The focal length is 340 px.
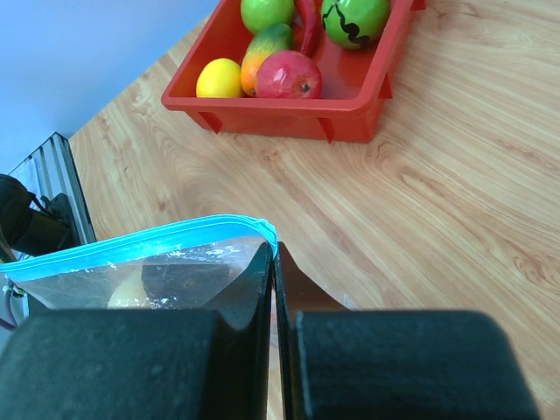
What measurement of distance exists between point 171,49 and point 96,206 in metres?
0.354

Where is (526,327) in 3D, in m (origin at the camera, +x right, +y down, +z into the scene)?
(0.184, 0.088, 0.246)

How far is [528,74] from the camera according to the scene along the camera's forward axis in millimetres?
335

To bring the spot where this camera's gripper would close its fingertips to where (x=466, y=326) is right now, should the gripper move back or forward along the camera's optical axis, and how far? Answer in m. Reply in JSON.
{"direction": "back", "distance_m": 0.117}

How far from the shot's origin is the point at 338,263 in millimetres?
329

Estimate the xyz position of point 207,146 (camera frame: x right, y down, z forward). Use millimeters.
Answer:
(-99, -90, 492)

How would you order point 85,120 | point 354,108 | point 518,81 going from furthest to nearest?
1. point 85,120
2. point 518,81
3. point 354,108

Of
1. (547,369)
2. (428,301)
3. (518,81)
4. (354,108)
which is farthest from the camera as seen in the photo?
(518,81)

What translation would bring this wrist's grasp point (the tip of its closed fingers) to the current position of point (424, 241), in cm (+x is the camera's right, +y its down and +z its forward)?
(13.5, 0.9, 15.6)

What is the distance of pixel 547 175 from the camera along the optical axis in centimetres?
28.7

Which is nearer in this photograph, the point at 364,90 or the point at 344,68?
the point at 364,90

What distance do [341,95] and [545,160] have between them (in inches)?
8.81

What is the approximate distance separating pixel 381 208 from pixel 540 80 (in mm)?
199

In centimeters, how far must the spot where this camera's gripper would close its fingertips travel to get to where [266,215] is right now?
24.3

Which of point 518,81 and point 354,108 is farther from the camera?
point 518,81

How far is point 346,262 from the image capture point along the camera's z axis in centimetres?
32.7

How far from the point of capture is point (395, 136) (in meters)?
0.367

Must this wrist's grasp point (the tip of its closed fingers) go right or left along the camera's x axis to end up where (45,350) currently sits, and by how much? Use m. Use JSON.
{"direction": "left", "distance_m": 0.021}

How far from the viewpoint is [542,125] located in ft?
1.007

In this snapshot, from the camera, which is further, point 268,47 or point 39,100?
point 39,100

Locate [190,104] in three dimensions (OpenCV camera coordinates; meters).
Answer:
(-0.106, -0.129, 0.419)

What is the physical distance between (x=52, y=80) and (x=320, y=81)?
1.843 feet

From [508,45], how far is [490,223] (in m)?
0.211

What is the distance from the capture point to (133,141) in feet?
1.905

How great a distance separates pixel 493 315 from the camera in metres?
0.258

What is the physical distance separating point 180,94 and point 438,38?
33.6 cm

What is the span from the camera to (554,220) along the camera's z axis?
27.0 cm
